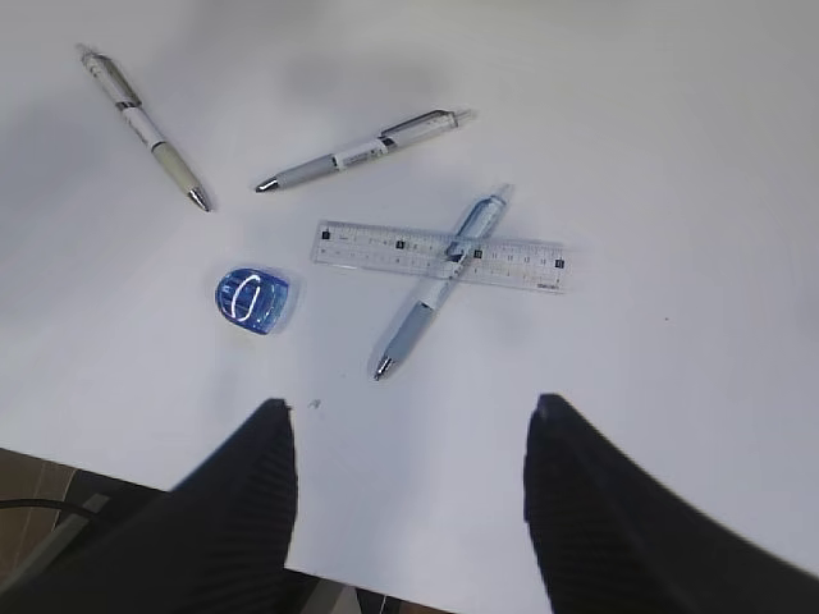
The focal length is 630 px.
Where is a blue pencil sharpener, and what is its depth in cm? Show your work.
Position in the image: (251, 297)
Opposite edges: (218, 288), (285, 310)
Span in pixels = sqrt((285 - 218)^2 + (310 - 288)^2) = 71 px
Physical span: about 4.2 cm
Depth = focal length * physical span / span in pixels = 630 * 4.2 / 71 = 37.3 cm
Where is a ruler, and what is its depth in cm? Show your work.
Position in the image: (509, 262)
Opposite edges: (315, 241), (566, 269)
Span in pixels = sqrt((566 - 315)^2 + (269 - 241)^2) = 253 px
Physical span: about 16.1 cm
Depth = focal length * physical span / span in pixels = 630 * 16.1 / 253 = 40.1 cm
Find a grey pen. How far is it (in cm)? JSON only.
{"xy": [100, 67], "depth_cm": 42.2}
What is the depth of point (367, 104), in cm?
41.9
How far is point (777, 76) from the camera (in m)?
0.408
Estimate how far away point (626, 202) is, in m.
0.401
